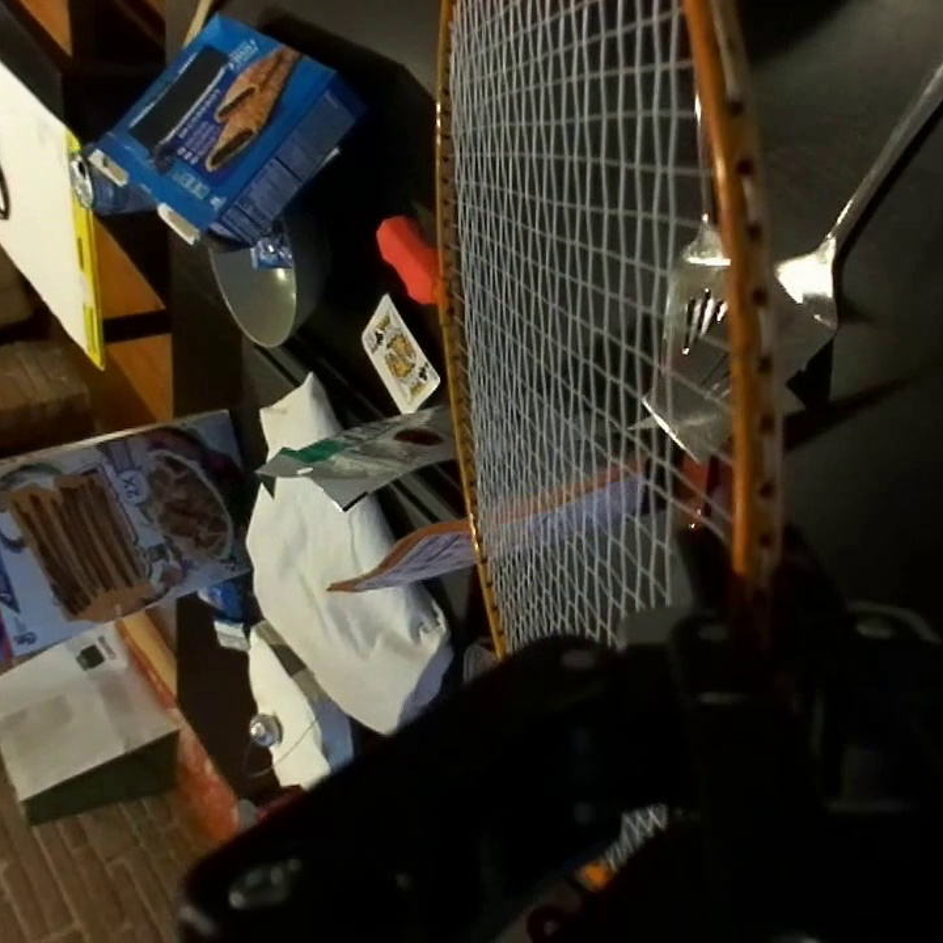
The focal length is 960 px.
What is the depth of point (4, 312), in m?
4.706
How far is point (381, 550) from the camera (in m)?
0.846
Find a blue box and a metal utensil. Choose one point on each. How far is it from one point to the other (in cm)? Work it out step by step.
Blue box: at (241, 119), depth ≈ 76.4 cm
Metal utensil: at (806, 270), depth ≈ 50.8 cm
Difference in the image plane ≈ 42.4 cm
Depth difference = 76.4 − 50.8 = 25.6 cm
Straight-line distance = √(difference in the image plane² + depth difference²) = √(42.4² + 25.6²) = 49.5 cm
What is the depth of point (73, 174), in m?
0.954
